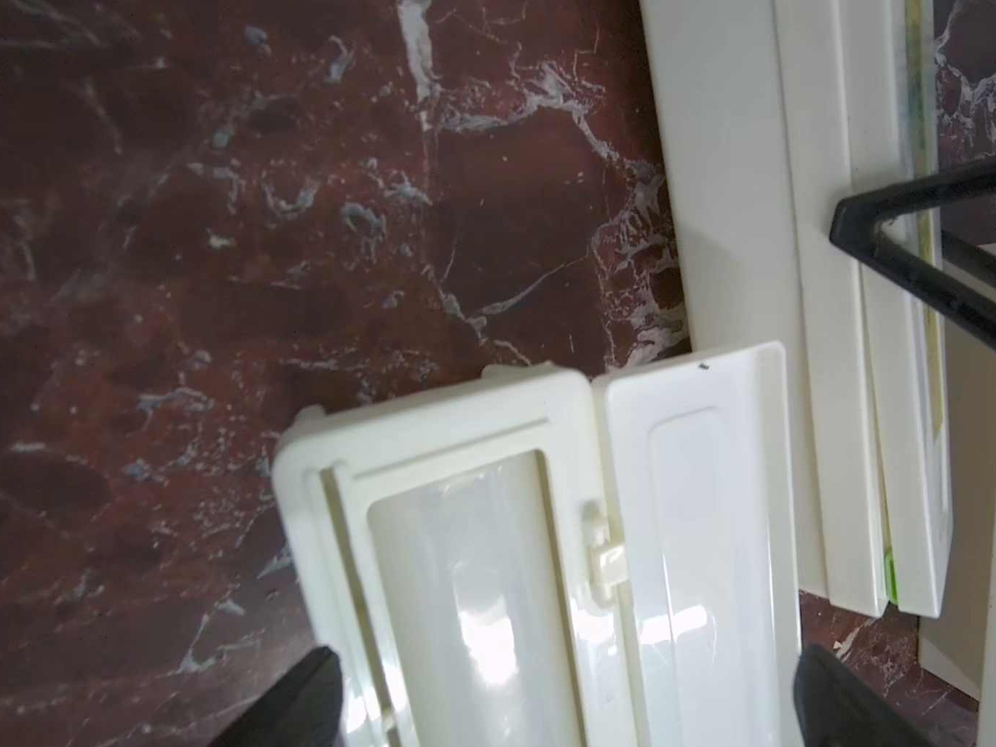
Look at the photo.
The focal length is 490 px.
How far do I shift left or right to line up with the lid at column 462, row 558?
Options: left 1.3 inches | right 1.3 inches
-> left 1.3 inches
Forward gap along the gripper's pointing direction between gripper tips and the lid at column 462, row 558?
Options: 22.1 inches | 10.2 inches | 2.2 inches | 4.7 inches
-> 2.2 inches
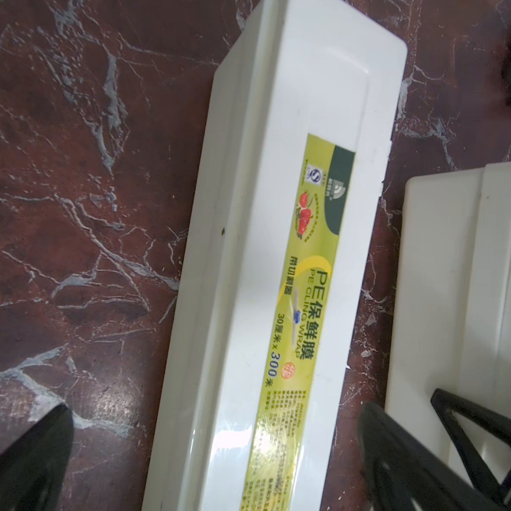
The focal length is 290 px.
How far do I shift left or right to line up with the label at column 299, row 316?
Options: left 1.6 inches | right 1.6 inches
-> right 1.6 inches
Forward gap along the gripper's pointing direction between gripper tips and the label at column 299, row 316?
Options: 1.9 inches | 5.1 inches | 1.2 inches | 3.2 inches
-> 1.9 inches
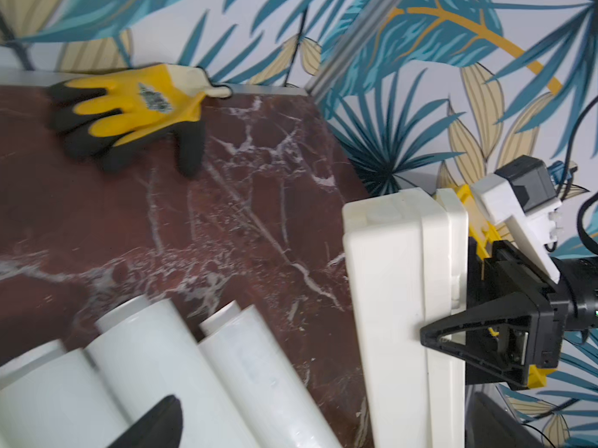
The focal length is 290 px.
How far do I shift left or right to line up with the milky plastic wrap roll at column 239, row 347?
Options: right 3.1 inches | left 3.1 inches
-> left 3.1 inches
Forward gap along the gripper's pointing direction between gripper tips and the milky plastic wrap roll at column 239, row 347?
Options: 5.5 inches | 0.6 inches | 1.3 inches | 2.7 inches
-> 5.5 inches
